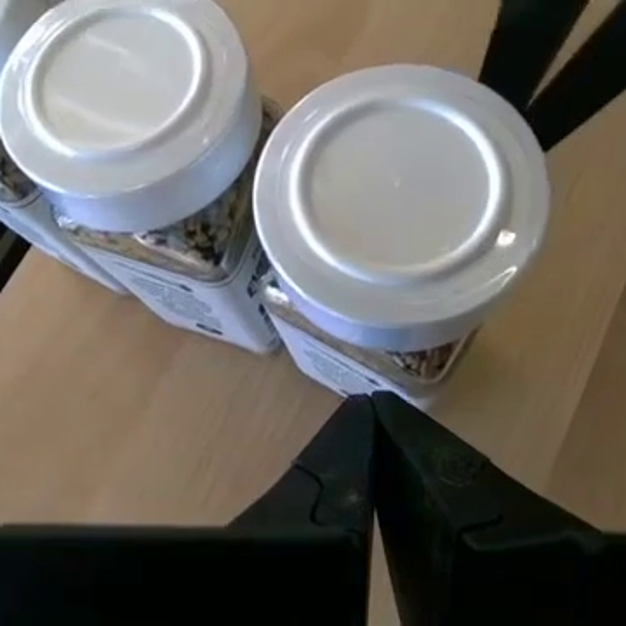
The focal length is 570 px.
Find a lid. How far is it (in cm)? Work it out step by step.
Position in the image: (404, 183)
Edges: (307, 314), (487, 89)
Size in the image = sqrt((487 - 307)**2 + (314 - 89)**2) = 288 px
Physical size ~ 4.4 cm
Depth = focal length * physical size / size in the image = 570 * 4.4 / 288 = 8.7 cm
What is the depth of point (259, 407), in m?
0.182
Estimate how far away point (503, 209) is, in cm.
7.9
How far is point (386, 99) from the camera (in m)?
0.086
